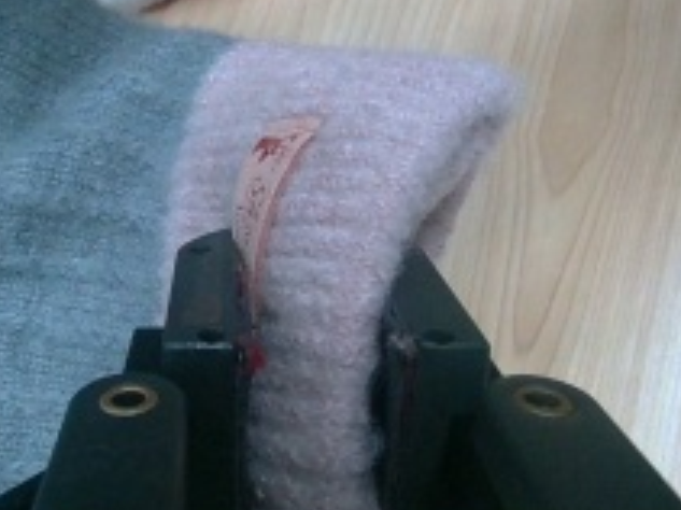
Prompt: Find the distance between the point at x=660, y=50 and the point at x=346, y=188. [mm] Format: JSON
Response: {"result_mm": 220}

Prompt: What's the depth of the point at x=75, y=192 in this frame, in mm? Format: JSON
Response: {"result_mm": 116}

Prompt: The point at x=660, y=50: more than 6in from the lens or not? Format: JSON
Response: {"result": true}

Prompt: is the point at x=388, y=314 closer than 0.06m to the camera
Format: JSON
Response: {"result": false}

